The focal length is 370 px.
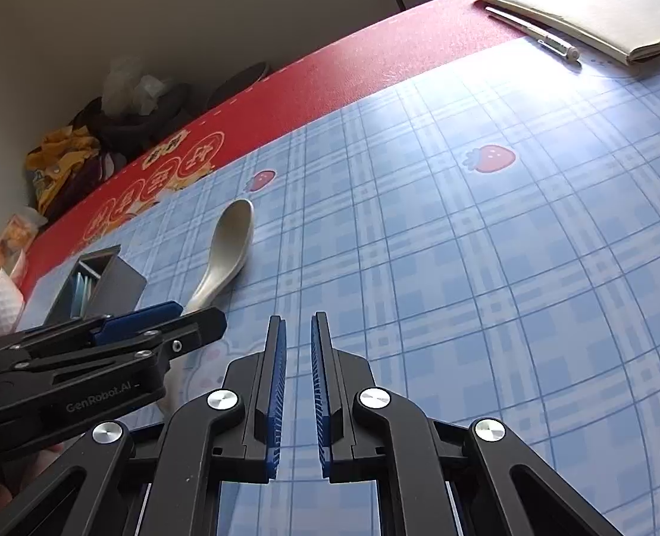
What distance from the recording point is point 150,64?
40.04 inches

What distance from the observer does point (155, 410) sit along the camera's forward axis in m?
0.195

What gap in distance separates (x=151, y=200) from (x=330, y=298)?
0.316 meters

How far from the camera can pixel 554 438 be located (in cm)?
10.1

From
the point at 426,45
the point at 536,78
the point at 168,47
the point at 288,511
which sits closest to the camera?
the point at 288,511

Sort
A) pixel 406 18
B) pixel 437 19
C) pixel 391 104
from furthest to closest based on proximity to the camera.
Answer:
pixel 406 18 > pixel 437 19 > pixel 391 104

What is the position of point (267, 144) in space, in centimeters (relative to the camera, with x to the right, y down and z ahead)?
(-5.7, -11.4, 32.6)

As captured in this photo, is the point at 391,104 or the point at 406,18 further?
the point at 406,18

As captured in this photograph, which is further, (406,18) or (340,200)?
(406,18)

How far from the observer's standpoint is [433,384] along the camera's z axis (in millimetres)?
136

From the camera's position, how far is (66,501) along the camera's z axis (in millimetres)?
47

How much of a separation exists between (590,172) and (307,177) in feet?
0.619

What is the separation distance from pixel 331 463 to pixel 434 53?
33.7 cm

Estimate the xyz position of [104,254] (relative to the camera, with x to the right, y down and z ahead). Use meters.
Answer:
(-0.193, -0.009, 0.274)

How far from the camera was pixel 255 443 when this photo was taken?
71 millimetres

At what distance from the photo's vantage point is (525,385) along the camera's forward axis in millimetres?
118

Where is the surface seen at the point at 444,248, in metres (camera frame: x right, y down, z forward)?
(0.055, -0.009, 0.170)

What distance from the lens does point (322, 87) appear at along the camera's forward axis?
34.9 cm

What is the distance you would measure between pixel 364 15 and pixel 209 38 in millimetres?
506

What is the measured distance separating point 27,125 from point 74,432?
50.99 inches

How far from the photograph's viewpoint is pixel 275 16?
0.944 m

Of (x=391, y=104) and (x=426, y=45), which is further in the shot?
(x=426, y=45)

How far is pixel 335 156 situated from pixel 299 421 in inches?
7.26
